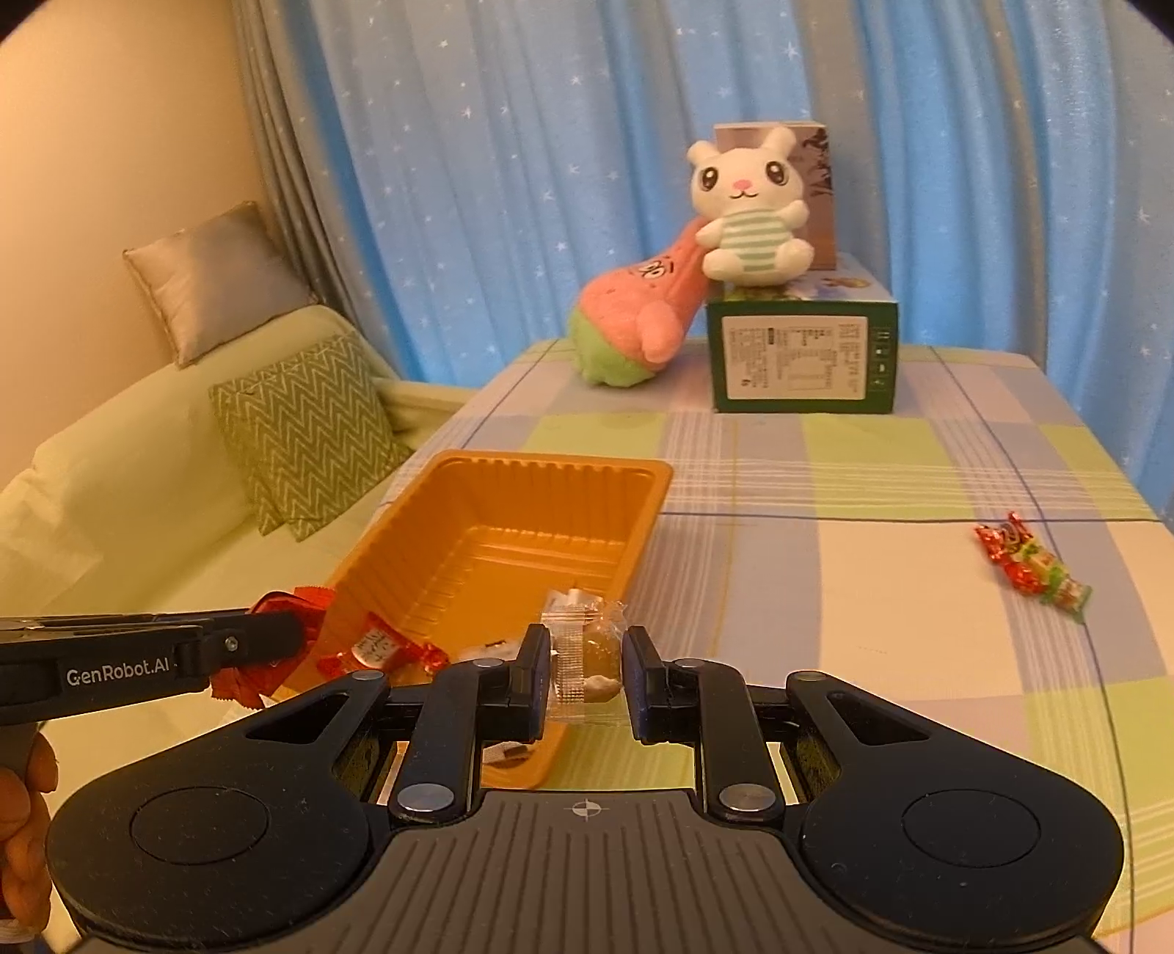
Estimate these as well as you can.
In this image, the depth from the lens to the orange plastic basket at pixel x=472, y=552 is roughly 18.5 inches.
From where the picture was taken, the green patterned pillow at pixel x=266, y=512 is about 45.9 inches away.
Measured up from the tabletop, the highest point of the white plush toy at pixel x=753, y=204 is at 10.7 inches.
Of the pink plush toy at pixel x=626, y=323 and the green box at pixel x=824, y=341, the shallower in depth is the green box.
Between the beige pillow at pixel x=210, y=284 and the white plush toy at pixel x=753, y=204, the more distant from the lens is the beige pillow.
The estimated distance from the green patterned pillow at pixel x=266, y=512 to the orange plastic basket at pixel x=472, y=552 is 38.0 inches.
